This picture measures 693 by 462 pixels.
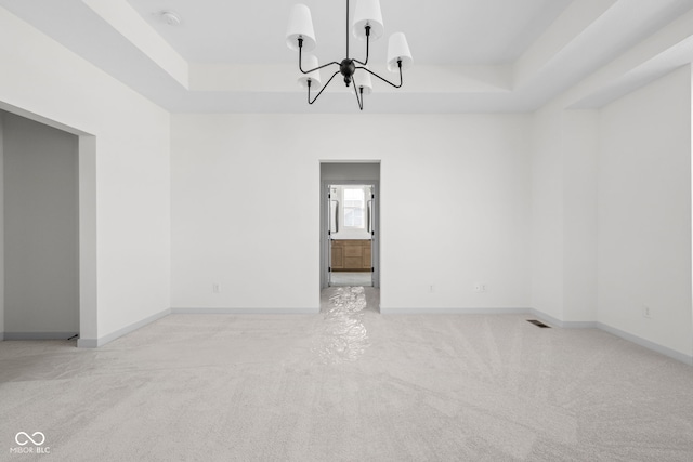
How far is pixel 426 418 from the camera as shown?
194cm

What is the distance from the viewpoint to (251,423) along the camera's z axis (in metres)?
1.88

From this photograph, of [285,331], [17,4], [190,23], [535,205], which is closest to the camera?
[17,4]

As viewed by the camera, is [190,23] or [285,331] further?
[285,331]

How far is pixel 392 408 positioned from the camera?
2045 mm

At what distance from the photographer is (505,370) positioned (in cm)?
259

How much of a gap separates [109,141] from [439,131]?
3.84 m

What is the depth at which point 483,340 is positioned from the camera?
331cm

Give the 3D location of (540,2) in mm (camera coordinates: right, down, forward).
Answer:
(1606, -1888, 2678)

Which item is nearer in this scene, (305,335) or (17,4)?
(17,4)

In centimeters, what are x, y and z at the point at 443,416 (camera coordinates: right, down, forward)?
(59, 112, 196)

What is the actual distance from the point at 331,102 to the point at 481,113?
6.64ft

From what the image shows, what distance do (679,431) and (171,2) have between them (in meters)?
4.56

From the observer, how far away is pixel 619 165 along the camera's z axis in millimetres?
3424

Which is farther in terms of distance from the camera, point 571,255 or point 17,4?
point 571,255

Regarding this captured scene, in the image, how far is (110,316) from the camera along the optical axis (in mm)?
3314

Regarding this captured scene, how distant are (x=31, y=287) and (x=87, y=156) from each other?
4.95 ft

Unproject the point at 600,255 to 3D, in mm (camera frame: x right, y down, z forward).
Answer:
(2927, 287, 3734)

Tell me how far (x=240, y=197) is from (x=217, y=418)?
298 cm

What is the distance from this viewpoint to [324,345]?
315 centimetres

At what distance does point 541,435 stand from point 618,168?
3.04m

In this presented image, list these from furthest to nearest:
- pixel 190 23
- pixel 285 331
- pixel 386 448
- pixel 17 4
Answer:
pixel 285 331 → pixel 190 23 → pixel 17 4 → pixel 386 448

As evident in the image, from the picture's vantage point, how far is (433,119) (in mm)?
4379
